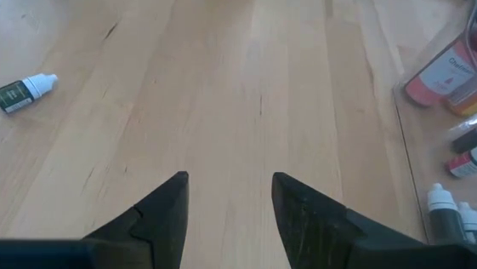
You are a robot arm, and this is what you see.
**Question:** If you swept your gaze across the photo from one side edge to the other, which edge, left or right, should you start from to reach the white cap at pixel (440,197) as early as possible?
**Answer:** right

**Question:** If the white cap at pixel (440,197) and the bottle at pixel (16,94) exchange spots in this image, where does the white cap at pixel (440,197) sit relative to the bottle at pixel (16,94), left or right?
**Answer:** left

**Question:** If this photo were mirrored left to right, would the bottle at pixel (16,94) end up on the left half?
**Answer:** no

